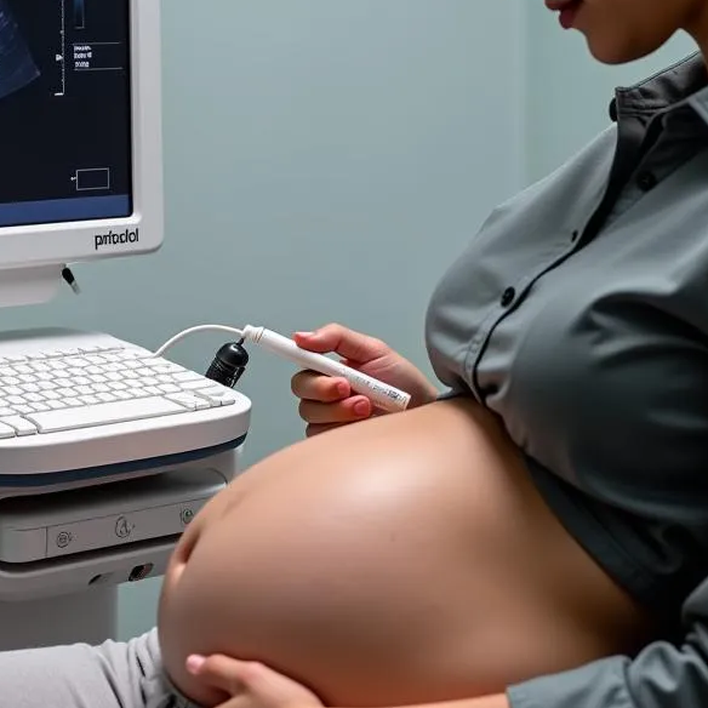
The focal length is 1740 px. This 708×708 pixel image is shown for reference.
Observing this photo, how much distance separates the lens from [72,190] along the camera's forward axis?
1.81 meters

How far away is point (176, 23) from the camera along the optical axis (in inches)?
92.3

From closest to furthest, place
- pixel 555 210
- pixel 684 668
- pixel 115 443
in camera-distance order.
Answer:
pixel 684 668 → pixel 555 210 → pixel 115 443

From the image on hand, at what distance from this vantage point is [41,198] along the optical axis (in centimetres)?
178

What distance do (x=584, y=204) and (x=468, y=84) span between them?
148 centimetres

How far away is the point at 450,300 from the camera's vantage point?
50.4 inches

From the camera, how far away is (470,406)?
1235 millimetres

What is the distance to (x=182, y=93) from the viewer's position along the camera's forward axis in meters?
2.36

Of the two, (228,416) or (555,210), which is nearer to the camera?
(555,210)

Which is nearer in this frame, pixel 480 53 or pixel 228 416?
pixel 228 416

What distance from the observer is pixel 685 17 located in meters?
1.16

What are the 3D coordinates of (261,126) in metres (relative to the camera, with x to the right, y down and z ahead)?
(-0.13, -0.32, 2.45)

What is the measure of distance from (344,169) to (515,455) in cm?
146

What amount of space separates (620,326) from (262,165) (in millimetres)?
1444

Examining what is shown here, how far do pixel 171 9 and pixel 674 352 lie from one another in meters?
1.43

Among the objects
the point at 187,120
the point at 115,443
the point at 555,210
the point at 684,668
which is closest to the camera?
the point at 684,668

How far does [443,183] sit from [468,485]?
5.25ft

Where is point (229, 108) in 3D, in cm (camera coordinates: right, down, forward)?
(-17, -34, 242)

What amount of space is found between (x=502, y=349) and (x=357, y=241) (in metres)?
1.45

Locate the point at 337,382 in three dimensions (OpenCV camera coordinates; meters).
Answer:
(-0.01, 0.03, 1.53)

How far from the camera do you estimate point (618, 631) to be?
113 centimetres

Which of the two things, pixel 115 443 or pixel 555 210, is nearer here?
pixel 555 210

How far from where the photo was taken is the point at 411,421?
124cm
